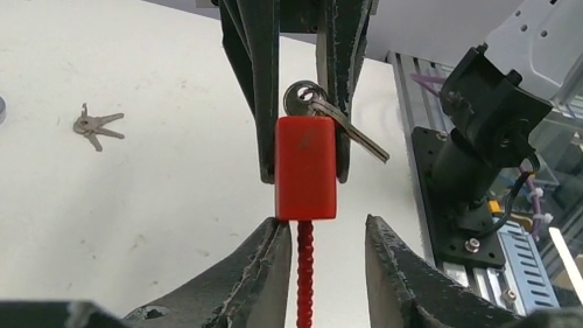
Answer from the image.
1. Give me the longest visible dimension of the red lock near (304, 138). Give it in centimeters.
~3.0 cm
2. Could you tell me the width of the red lock near (304, 138)? Give it in centimeters.
~1.7 cm
3. How far into the scene is the silver key near (304, 96), counting from the camera? Give it in centimeters.
~14.8 cm
4. Work out how far the red lock near (304, 138) is from the camera's viewpoint. Give it in centimeters.
~13.4 cm
